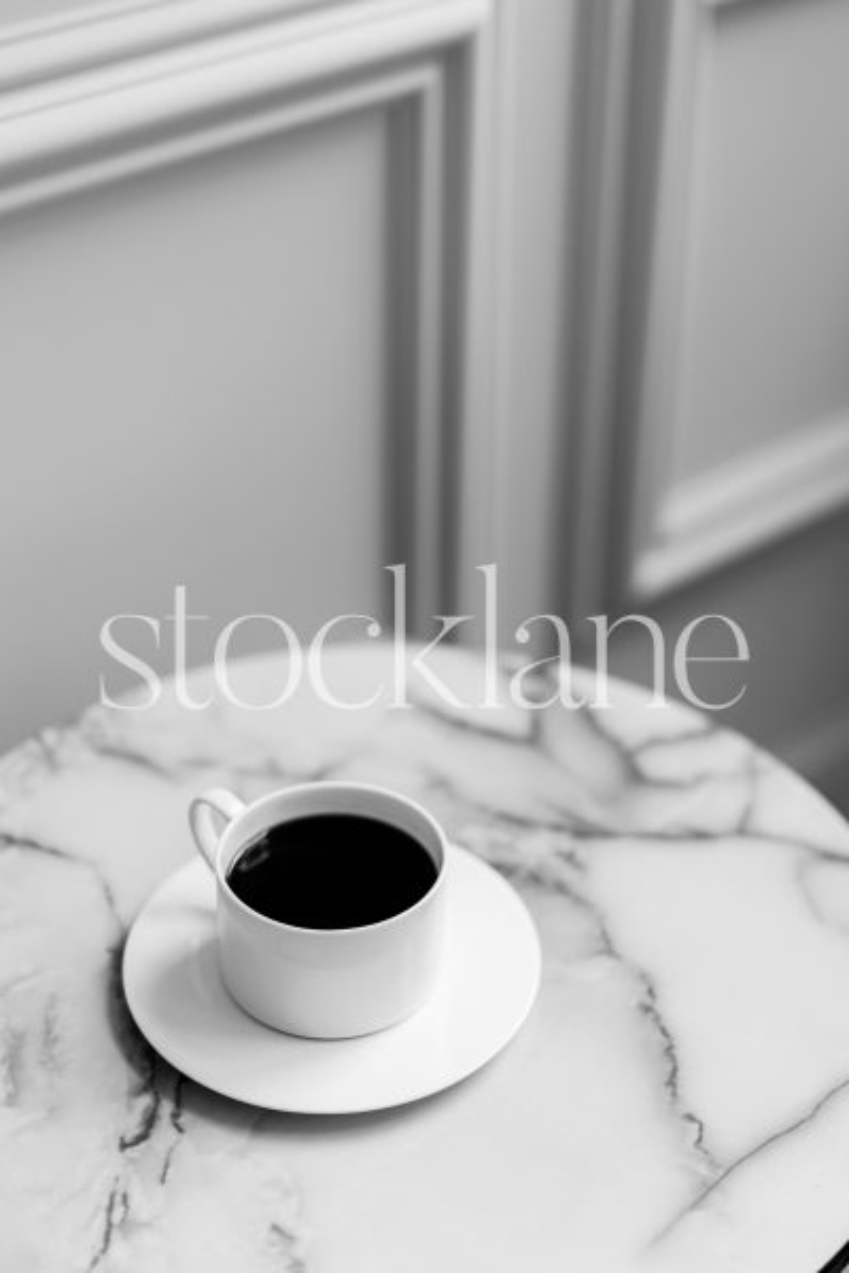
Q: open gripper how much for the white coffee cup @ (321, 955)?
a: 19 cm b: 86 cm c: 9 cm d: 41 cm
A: c
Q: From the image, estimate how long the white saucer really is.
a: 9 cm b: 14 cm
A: b
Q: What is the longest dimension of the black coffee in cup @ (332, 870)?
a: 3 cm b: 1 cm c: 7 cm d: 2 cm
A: c
